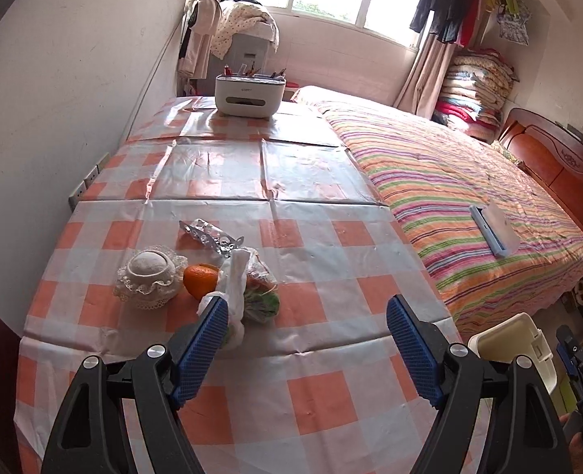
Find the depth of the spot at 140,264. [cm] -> 21.8 centimeters
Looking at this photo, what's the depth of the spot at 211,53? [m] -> 1.464 meters
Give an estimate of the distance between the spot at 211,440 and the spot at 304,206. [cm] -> 34.5 centimeters
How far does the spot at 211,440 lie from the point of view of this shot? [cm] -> 15.0 centimeters
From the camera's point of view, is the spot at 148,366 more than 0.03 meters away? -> yep
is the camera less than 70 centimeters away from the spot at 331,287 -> yep
